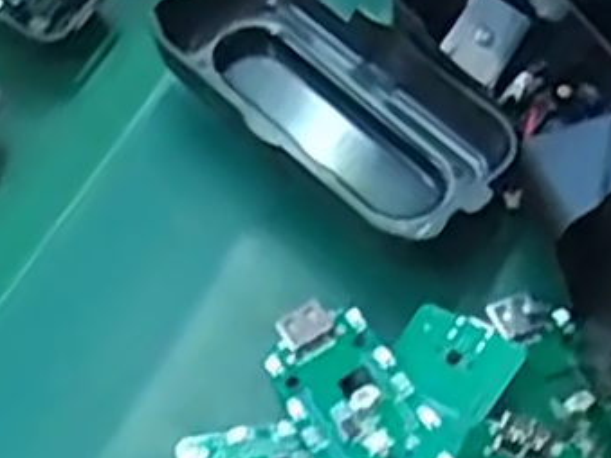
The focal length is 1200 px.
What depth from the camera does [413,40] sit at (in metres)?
0.35

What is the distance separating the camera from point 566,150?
0.32m

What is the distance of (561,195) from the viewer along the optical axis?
30.9 centimetres

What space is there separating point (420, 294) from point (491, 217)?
31 millimetres

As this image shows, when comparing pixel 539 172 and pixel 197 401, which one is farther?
pixel 197 401

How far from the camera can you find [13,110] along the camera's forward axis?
38.0 cm

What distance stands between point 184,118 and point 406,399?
0.390 ft

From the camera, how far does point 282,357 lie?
317 millimetres

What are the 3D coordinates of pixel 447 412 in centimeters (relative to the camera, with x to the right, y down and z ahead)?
(3.5, 4.5, 29.6)

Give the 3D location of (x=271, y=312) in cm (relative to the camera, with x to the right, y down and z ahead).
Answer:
(-1.0, 2.5, 35.4)

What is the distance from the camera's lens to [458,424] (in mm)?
294

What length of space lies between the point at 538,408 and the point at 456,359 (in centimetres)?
2.6

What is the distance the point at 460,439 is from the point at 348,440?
0.093ft

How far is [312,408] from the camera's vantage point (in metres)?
0.31

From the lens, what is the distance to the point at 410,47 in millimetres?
347

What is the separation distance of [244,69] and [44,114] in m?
0.06

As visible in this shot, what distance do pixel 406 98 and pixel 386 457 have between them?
112 millimetres

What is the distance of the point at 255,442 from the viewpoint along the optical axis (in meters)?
0.31

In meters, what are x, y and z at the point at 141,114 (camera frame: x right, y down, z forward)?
(-0.050, -0.035, 0.370)
